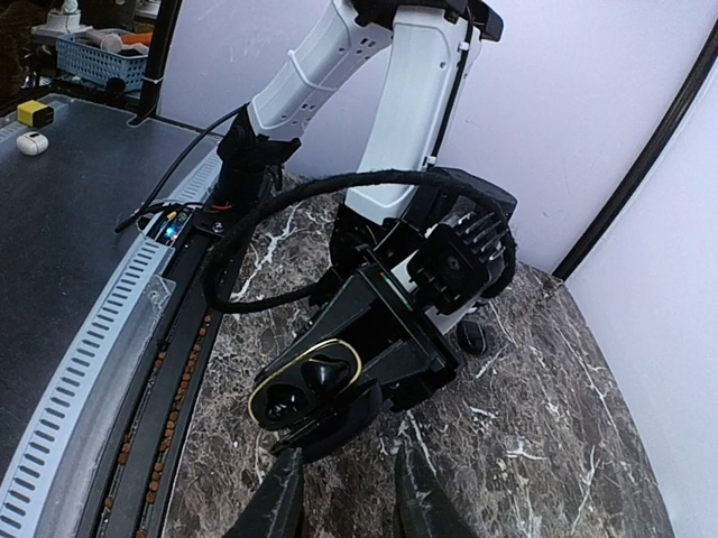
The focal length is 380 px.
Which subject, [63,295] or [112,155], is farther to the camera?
[112,155]

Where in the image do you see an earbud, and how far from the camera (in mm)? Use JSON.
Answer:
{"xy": [328, 371], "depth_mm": 150}

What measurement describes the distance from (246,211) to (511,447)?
46.4 cm

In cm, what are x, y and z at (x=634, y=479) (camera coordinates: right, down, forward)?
(44.3, 32.4, 41.9)

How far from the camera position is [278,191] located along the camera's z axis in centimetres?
59.8

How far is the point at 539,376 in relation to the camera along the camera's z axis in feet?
1.707

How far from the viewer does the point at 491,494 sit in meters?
0.337

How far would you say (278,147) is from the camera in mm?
447

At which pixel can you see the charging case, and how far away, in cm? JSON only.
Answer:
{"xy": [305, 381], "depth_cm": 15.3}

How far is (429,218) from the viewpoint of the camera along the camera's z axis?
28.8 centimetres

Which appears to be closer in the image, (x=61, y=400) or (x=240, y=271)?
(x=61, y=400)

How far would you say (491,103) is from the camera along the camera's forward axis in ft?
2.118

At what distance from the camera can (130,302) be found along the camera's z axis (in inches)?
13.43

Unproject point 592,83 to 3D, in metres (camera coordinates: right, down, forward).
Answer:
(0.491, -0.375, 0.602)

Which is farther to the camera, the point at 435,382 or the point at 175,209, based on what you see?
the point at 175,209

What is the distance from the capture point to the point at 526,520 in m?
0.322

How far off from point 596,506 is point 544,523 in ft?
0.369

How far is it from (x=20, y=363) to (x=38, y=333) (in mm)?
36

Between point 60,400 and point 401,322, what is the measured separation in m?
0.276
